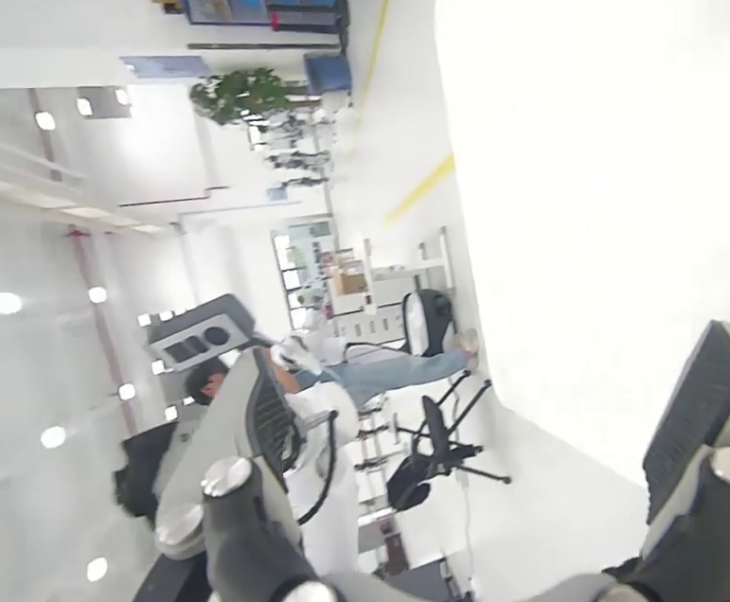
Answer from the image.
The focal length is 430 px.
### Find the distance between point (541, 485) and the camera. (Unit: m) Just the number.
2.04

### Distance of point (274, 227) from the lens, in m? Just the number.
7.54

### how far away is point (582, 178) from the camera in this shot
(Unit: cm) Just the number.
32

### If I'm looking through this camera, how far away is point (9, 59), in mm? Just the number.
5076

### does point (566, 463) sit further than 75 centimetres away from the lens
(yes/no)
yes

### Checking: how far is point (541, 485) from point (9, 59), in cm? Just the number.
606

